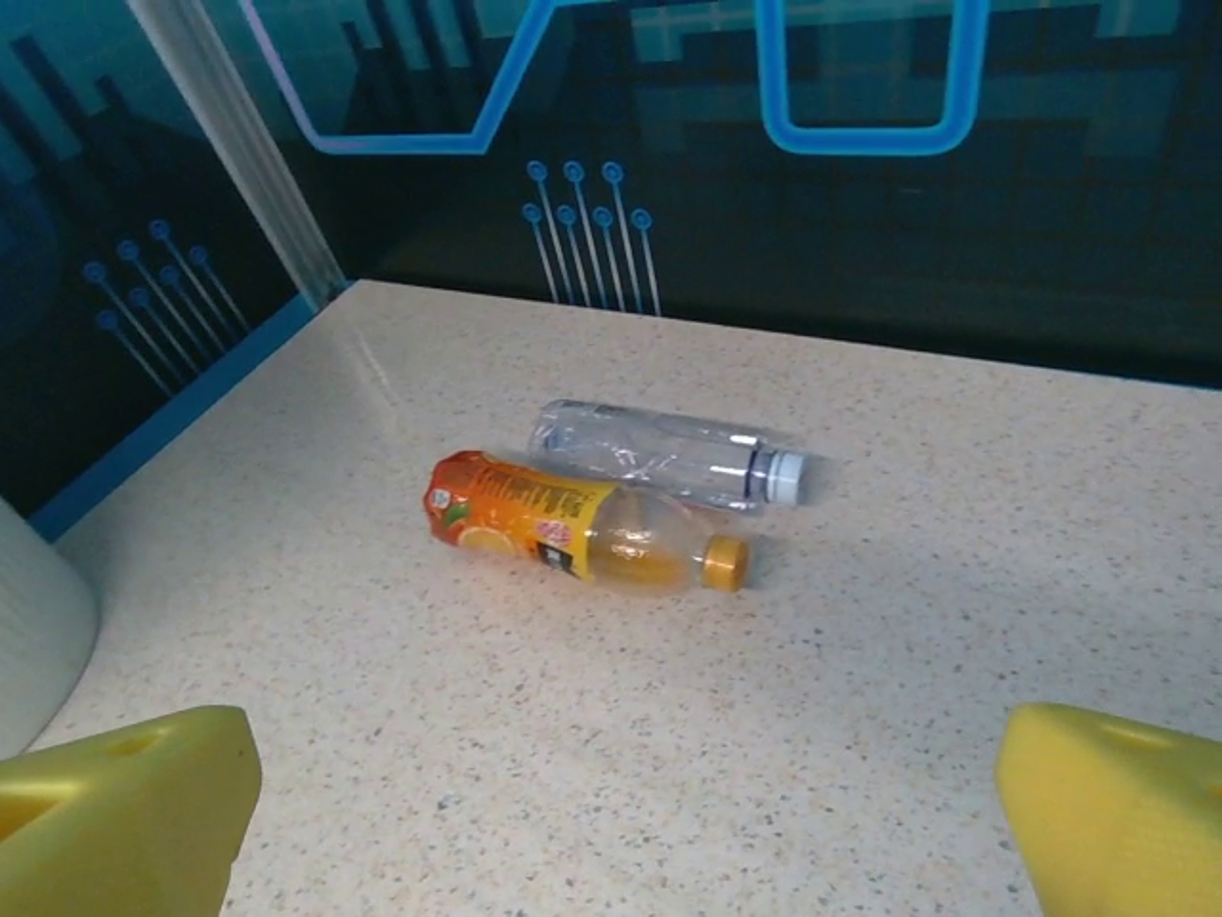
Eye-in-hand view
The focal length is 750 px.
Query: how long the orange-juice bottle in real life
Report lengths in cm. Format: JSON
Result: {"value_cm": 20.3}
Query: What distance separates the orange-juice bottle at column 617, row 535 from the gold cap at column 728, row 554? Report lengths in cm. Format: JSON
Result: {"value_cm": 6.3}
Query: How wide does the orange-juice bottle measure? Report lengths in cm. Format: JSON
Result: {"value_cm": 5.6}
